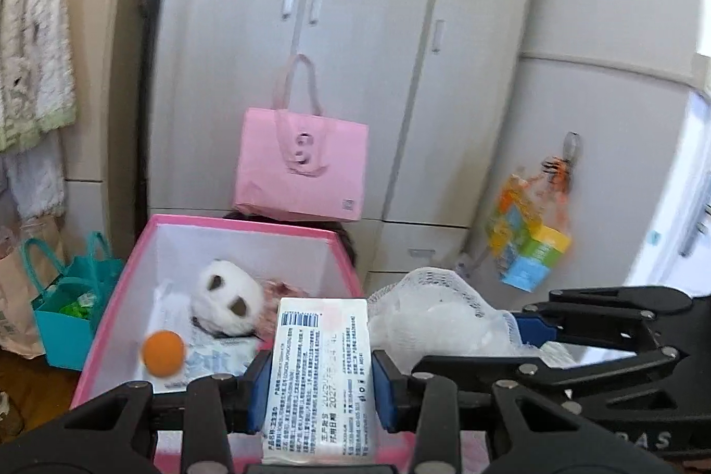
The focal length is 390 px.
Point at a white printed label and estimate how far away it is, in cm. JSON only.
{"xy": [320, 418], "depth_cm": 12.3}
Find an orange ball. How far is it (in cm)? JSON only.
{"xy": [162, 352], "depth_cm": 31.0}
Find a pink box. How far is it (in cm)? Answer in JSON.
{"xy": [176, 246], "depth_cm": 41.5}
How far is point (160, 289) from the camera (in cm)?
43.6
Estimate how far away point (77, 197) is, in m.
1.043
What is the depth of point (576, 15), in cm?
74.1
